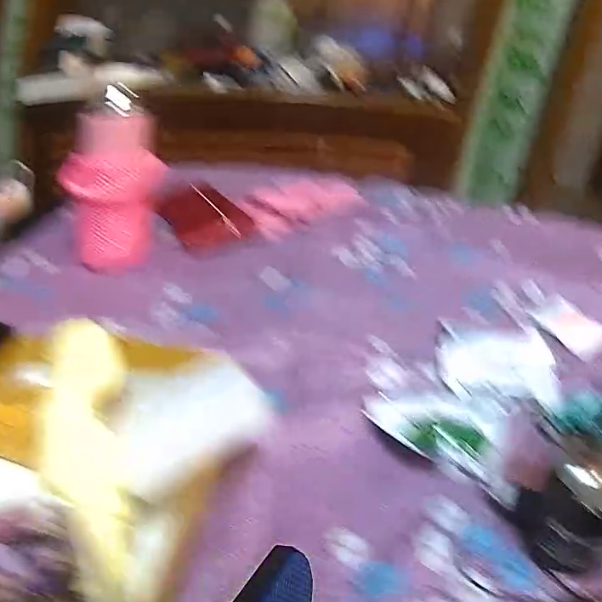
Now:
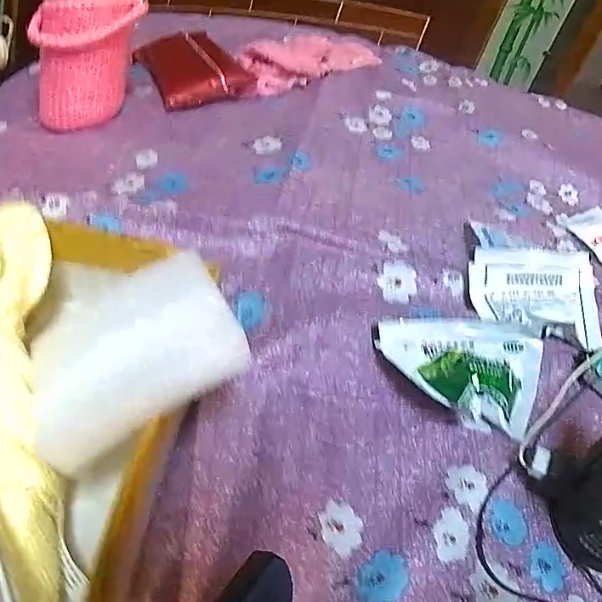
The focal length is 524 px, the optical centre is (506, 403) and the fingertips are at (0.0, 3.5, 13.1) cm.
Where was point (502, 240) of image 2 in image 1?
[473, 335]
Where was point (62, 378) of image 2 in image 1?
[134, 444]
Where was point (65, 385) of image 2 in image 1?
[137, 449]
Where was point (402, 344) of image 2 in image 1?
[390, 417]
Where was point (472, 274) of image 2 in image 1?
[447, 364]
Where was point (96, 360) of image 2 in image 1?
[159, 431]
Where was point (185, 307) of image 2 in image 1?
[221, 389]
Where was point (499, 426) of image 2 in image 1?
[473, 473]
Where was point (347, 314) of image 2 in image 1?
[346, 399]
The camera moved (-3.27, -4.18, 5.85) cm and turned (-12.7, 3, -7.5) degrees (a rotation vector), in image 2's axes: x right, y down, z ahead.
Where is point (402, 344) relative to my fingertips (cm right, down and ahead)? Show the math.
Match in image 1: (390, 417)
Lens distortion: small
With the camera's turn undone = (390, 417) rotated by (12.7, -3, 7.5) degrees = (365, 281)
Disparity in y = 281 - 344 = -63 px
Pixels from centre = 281 - 403 = -122 px
Depth = (focal length × move down - pixels from centre × move ahead) / disparity = (524 × (-4.18) - (-122) × 5.85) / (-63) = (-2190.32 - (-713.7)) / (-63) = -1476.62 / (-63) = 23.4 cm
Right of the camera = (x - centre x) × depth / focal length = (402 - 506) × 23.4 / 524 = -4.6 cm
Down from the camera = (y - centre y) × depth / focal length = (344 - 403) × 23.4 / 524 = -2.6 cm
From the fingertips = (right, down, depth) - fingertips = (-4.6, -2.6, 23.4) - (0.0, 3.5, 13.1) = (-4.6, -6.1, 10.3) cm
If I closed now, would that point be between the fingertips? no
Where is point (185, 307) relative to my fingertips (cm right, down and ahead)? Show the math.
Match in image 1: (221, 389)
Lens distortion: too large to triangulate
Depth by eye ≈ 15.1 cm
Right of the camera ≈ -10.9 cm
Down from the camera ≈ -3.2 cm
From the fingertips = (right, down, depth) - fingertips = (-10.9, -3.2, 15.1) - (0.0, 3.5, 13.1) = (-10.9, -6.7, 2.0) cm
If I closed now, would that point be between the fingertips? no
